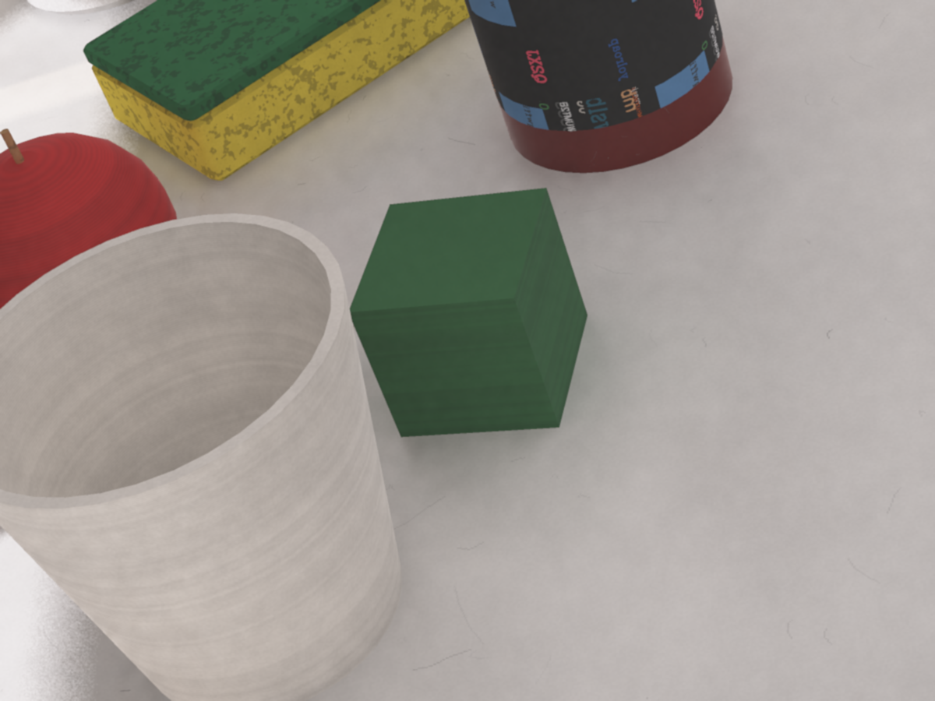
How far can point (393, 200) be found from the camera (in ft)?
1.885

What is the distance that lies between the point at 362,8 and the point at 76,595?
264 mm

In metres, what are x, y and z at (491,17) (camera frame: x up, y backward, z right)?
(0.092, -0.535, 0.007)

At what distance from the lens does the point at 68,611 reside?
47.8 centimetres

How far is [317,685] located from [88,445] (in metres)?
0.078

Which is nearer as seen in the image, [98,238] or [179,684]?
[179,684]

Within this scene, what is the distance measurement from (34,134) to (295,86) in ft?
0.366

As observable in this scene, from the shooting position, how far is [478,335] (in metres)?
0.463

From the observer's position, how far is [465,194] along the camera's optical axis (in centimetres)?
56.6

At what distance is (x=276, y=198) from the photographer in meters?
0.594

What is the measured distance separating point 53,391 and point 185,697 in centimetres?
7.6

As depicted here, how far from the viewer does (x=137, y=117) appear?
0.634 meters

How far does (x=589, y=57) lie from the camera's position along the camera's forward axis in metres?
0.530

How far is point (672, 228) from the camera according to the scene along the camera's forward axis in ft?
1.725

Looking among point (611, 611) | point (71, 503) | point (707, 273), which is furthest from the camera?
point (707, 273)

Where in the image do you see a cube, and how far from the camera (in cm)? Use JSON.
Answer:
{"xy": [471, 314], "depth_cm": 45.8}

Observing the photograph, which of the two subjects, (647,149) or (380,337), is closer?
(380,337)

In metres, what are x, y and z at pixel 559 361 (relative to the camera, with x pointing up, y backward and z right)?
(-0.003, -0.481, 0.023)
